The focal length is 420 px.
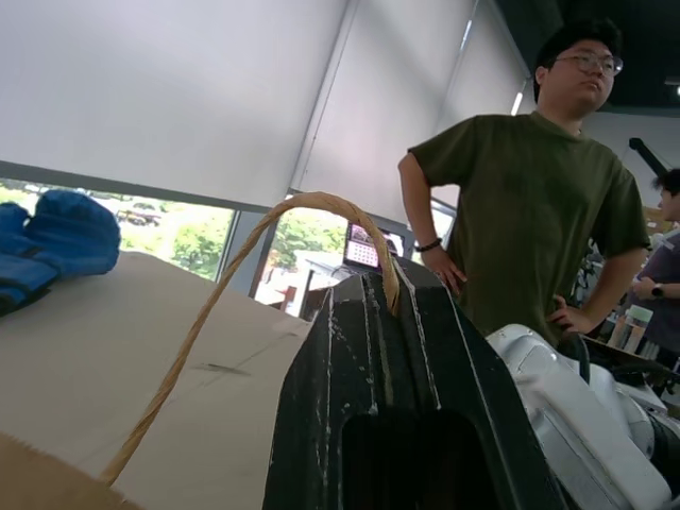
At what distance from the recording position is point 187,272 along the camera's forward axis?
0.841 metres

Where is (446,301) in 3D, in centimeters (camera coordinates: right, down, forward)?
(1.8, 0.8, 7.2)

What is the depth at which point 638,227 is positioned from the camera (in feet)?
3.577

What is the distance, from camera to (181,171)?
3.426 ft

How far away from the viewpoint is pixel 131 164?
0.924 m

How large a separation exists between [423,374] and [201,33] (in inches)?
43.58

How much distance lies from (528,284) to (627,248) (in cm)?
30.2

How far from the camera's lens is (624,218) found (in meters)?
1.085

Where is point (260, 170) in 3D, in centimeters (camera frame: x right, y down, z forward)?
(-24.1, -26.4, 129.3)

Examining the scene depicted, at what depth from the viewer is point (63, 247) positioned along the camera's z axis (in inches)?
22.93

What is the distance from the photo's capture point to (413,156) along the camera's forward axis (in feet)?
3.833

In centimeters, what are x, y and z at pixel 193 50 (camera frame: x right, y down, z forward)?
(-33.7, -47.8, 96.8)

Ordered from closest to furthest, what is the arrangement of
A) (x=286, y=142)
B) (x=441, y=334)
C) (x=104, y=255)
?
1. (x=441, y=334)
2. (x=104, y=255)
3. (x=286, y=142)

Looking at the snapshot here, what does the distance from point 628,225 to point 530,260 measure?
28.9 cm

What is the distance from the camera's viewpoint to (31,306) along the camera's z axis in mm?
486

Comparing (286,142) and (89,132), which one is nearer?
(89,132)

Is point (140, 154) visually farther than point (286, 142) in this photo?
No

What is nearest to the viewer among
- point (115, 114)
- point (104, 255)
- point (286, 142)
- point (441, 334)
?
point (441, 334)

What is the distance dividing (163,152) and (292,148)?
0.493m

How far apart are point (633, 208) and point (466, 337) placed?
1268 millimetres

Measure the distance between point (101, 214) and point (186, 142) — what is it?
45.8 cm

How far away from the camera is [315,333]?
0.071 metres
